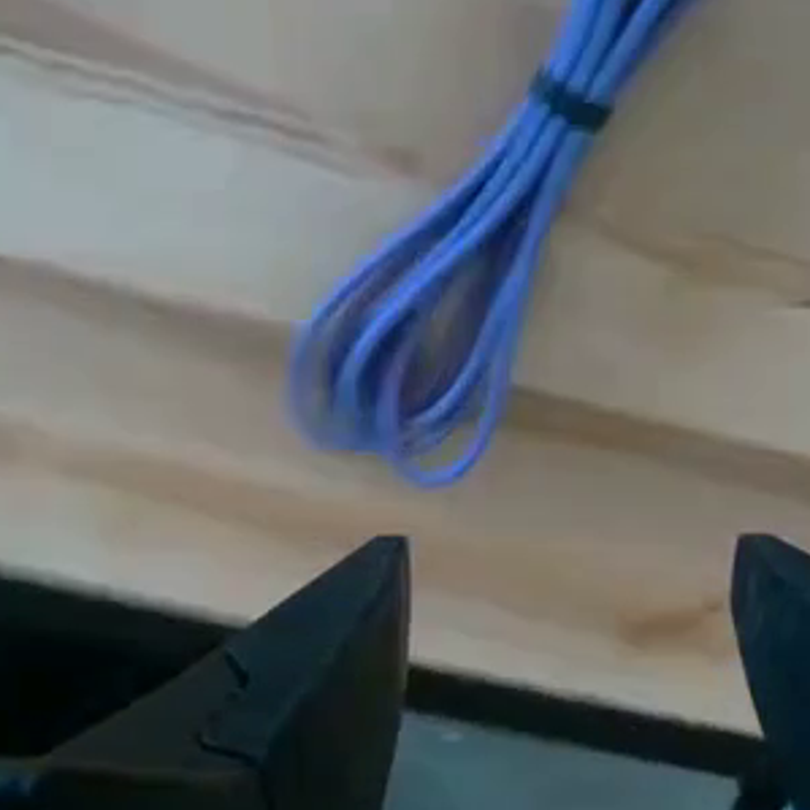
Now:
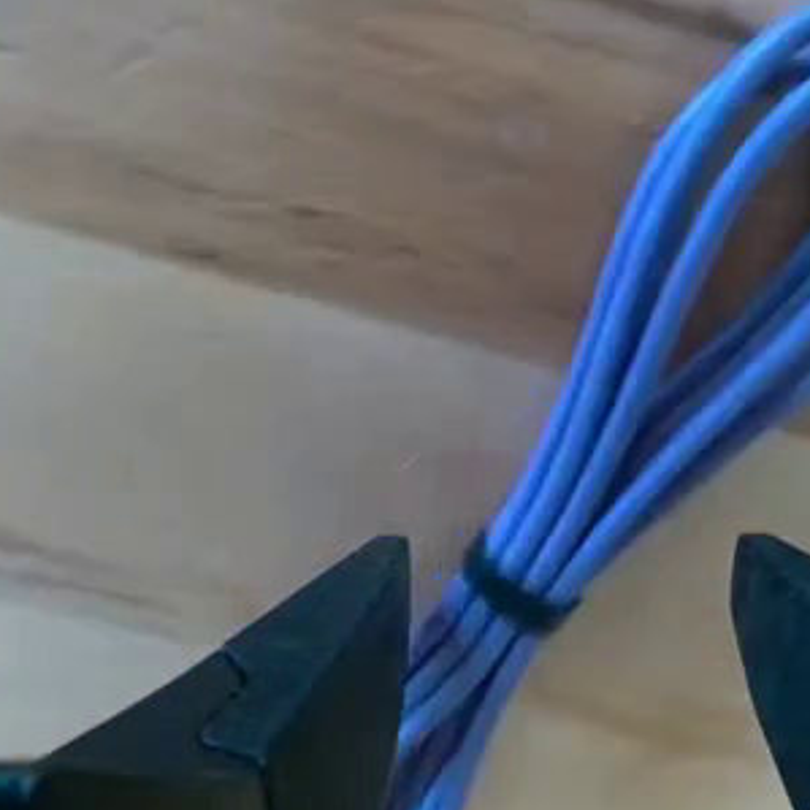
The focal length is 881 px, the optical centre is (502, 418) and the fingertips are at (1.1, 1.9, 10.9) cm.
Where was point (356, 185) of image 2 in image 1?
out of view
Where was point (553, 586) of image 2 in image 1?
[594, 83]
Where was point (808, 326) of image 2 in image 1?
out of view
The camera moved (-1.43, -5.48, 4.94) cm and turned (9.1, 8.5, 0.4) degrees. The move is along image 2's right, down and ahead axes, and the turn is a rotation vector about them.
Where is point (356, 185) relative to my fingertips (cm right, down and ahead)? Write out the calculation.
Match in image 1: out of view, so can't triangulate
Depth by eye: about 10.2 cm
Right of the camera = (x - centre x) * depth / focal length = (356 - 502) * 10.2 / 881 = -1.7 cm
Down from the camera = (y - centre y) * depth / focal length = (185 - 418) * 10.2 / 881 = -2.7 cm
From the fingertips = (right, down, depth) - fingertips = (-1.7, -2.7, 10.2) - (1.1, 1.9, 10.9) = (-2.8, -4.6, -0.7) cm
Between the fingers? no
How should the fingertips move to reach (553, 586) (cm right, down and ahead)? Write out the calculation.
Match in image 1: (594, 83)
Lens distortion: small
Without the rotation = (594, 83) rotated by (-9.1, -8.5, -0.4) degrees = (460, 236)
Parallax in y = 236 - 586 = -350 px
Pixels from centre = 236 - 418 = -182 px
Depth = (focal length * move down - pixels from centre * move ahead) / parallax = (881 * (-5.48) - (-182) * 4.94) / (-350) = (-4827.88 - (-899.08)) / (-350) = -3928.8 / (-350) = 11.2 cm
Right of the camera = (x - centre x) * depth / focal length = (553 - 502) * 11.2 / 881 = 0.6 cm
Down from the camera = (y - centre y) * depth / focal length = (586 - 418) * 11.2 / 881 = 2.1 cm
From the fingertips = (right, down, depth) - fingertips = (0.6, 2.1, 11.2) - (1.1, 1.9, 10.9) = (-0.5, 0.2, 0.3) cm
Between the fingers? yes
